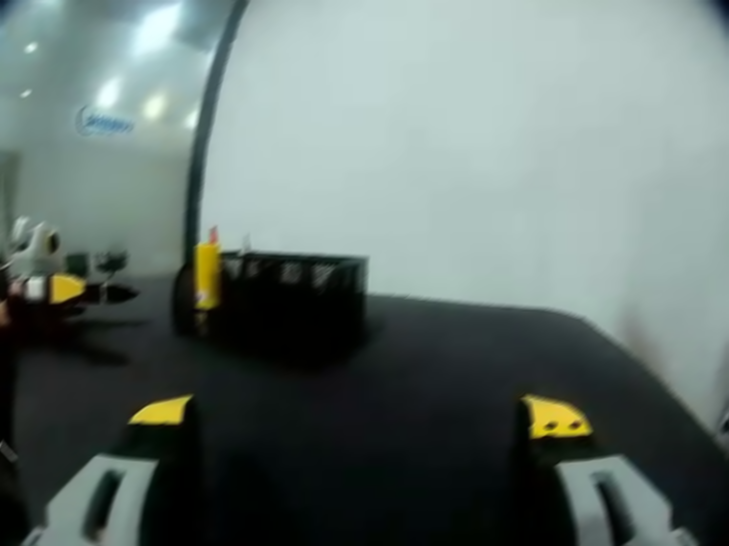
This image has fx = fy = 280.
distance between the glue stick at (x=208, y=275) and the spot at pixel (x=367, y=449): 26.4 cm
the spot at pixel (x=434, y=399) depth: 19.7 cm
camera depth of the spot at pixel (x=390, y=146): 63.4 cm
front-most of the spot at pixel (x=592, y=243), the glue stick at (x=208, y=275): the glue stick at (x=208, y=275)
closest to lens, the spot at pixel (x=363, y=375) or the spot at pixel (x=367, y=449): the spot at pixel (x=367, y=449)
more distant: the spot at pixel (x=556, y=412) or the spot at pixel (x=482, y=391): the spot at pixel (x=482, y=391)
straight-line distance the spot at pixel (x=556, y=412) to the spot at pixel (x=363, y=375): 18.2 cm
